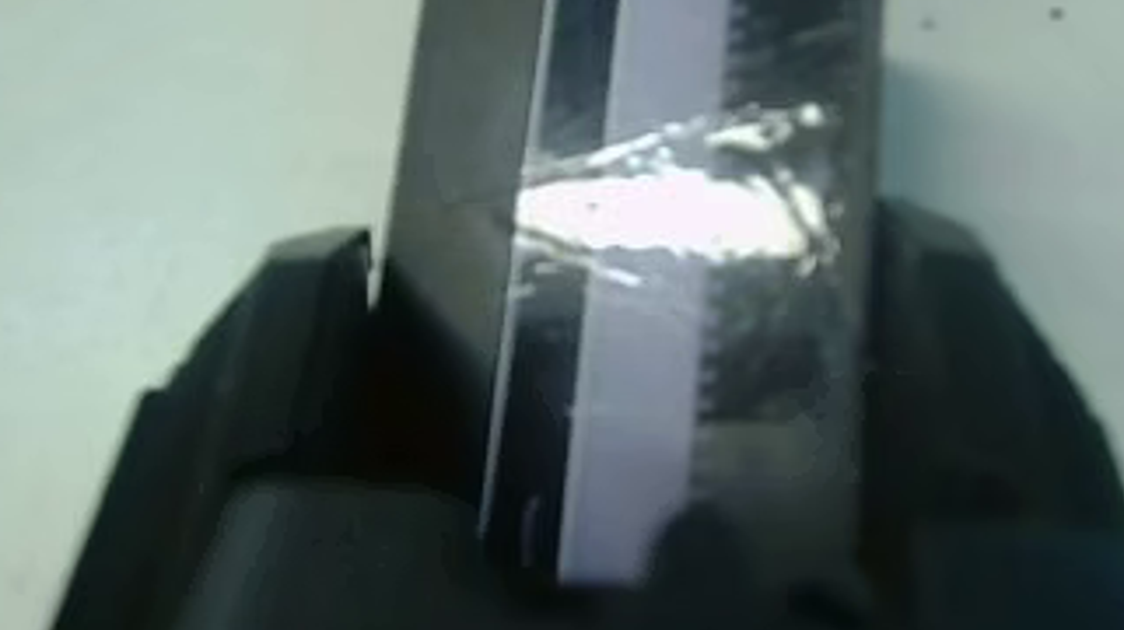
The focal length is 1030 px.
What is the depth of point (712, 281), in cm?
9.5
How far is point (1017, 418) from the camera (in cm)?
7.7
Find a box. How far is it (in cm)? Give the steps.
Location: (625, 288)
Edges: (403, 143), (872, 166)
Span in the image = √((872 − 403)² + (166 − 143)²) = 470 px
Real span ≈ 4.7 cm
Depth = focal length × real span ÷ span in the image = 1030 × 4.7 ÷ 470 = 10.3 cm
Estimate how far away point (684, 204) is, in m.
0.098
